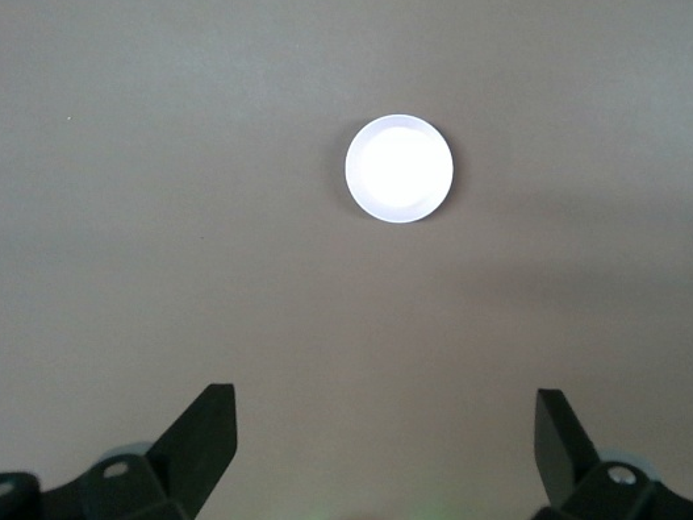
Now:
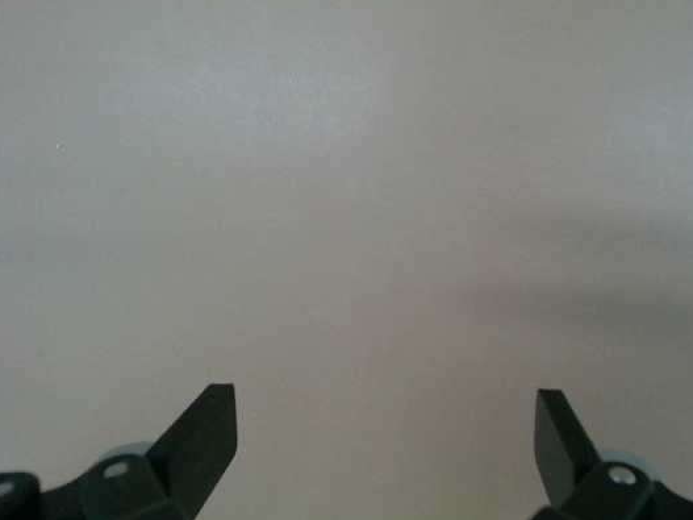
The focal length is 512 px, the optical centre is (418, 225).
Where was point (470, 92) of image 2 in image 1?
[476, 50]
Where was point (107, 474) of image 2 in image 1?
on the gripper
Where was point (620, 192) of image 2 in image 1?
[620, 143]
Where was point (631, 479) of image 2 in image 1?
on the gripper
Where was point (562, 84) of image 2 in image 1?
[564, 40]
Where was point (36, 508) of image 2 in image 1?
on the gripper
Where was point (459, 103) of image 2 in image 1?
[466, 61]
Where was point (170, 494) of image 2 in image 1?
on the gripper
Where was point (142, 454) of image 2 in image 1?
on the gripper
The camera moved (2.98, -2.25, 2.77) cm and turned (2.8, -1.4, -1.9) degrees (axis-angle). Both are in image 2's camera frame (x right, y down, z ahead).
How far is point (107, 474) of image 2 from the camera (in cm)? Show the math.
In image 1: it moves with the camera, so can't triangulate
Depth ≈ 10.4 cm
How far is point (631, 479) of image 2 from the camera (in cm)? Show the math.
In image 1: it moves with the camera, so can't triangulate
Depth ≈ 10.4 cm
